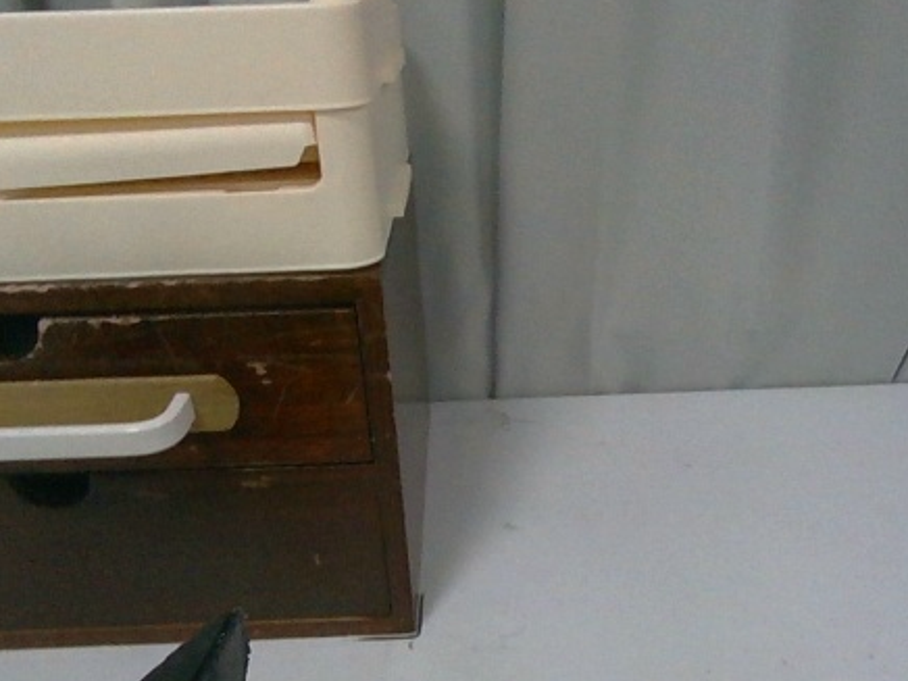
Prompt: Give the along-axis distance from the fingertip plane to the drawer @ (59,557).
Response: Around 26.7 cm to go.

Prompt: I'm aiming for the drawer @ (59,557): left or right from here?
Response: Left, judging by the image.

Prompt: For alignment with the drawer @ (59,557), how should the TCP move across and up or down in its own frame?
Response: You'd move 23.3 cm to the left and 20.6 cm down.

